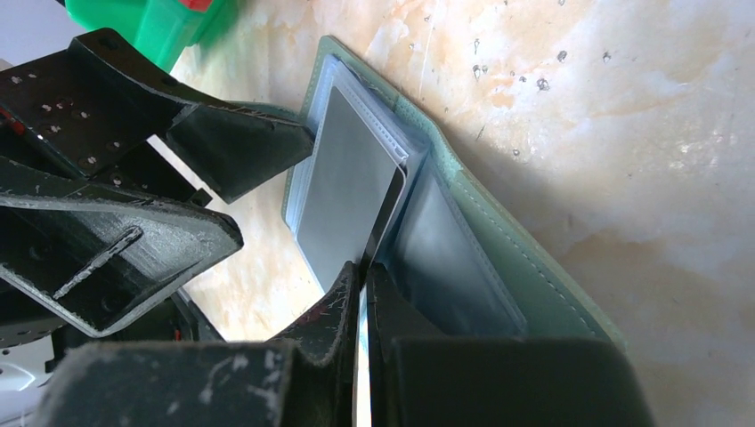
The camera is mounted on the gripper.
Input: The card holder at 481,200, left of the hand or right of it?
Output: Right
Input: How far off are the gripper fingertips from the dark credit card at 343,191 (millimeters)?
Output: Approx. 32 millimeters
